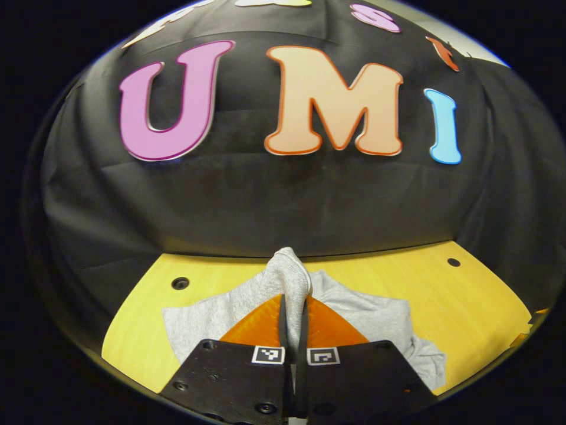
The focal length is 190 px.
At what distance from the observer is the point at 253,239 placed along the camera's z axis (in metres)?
0.468

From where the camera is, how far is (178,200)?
0.396 m

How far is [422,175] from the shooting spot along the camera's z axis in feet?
1.302

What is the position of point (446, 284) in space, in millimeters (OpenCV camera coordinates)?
(437, 221, 330)

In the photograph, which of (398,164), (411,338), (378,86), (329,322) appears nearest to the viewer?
(329,322)

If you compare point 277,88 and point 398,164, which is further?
point 398,164

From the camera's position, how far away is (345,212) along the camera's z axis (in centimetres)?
44.8

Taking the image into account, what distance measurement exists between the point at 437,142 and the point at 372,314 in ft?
1.678

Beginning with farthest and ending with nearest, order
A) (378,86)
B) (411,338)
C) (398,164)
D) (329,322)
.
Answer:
(398,164) → (378,86) → (411,338) → (329,322)

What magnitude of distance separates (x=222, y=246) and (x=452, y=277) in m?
0.662

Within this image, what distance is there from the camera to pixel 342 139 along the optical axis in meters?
0.358

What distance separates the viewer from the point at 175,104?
0.287m

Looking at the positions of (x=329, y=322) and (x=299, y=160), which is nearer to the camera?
(x=329, y=322)

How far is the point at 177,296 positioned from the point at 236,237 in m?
0.229

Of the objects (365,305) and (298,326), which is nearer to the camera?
(298,326)

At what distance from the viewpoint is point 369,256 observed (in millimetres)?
498

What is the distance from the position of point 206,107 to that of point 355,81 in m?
0.316

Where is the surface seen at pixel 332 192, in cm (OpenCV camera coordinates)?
(11.2, -5.2, 42.0)

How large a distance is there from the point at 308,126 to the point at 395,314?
1.491 feet

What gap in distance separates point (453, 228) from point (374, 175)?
1.442ft

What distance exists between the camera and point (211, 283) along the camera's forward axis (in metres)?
0.409

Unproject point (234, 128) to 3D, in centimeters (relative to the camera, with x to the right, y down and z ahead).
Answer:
(-9.9, -18.8, 33.2)

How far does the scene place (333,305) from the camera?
0.318 metres
